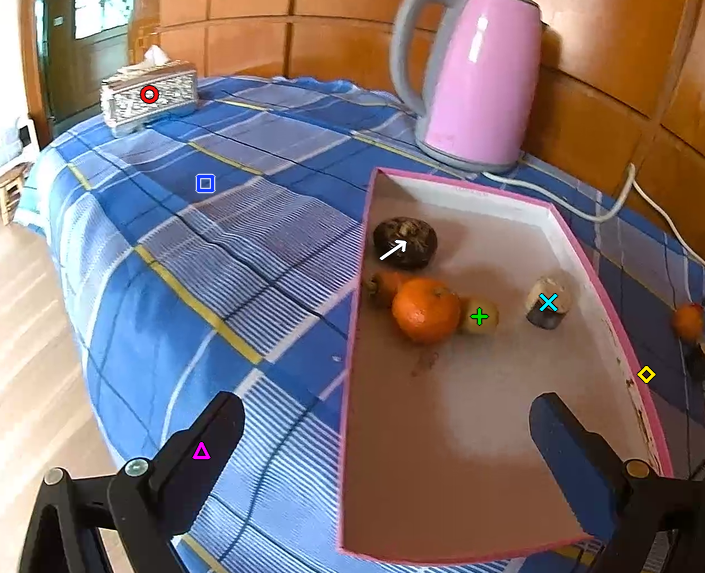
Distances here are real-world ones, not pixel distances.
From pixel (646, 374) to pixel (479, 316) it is 17.1 centimetres.
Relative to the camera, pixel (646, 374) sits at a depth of 19.6 centimetres.
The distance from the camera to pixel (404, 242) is 23.2 centimetres.
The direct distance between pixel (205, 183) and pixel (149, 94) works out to 29.3 centimetres.
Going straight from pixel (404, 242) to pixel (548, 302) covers 10.8 centimetres.
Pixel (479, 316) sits 19.1 centimetres from the camera.
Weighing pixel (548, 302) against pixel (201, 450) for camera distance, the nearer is pixel (201, 450).
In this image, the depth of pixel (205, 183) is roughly 32.3 centimetres.
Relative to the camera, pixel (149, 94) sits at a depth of 42.3 centimetres.
